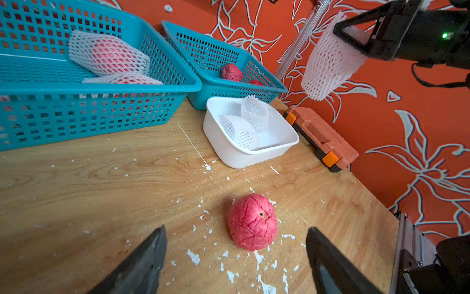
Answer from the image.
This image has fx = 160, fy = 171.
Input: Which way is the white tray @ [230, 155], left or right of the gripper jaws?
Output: The lateral correction needed for the white tray @ [230, 155] is to the left.
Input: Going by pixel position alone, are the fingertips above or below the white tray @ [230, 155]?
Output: The fingertips appear below the white tray @ [230, 155] in the shot.
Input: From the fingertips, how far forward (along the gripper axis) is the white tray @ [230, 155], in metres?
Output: Measured along the approach axis, the fingertips are short of the white tray @ [230, 155] by 0.207 metres.
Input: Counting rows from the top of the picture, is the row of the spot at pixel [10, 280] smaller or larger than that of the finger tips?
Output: The row number is larger for the spot at pixel [10, 280].
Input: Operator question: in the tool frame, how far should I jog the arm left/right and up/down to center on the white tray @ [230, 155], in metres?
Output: To line the gripper up with the white tray @ [230, 155] in its own frame, it should move 0.014 metres left and 0.074 metres down.
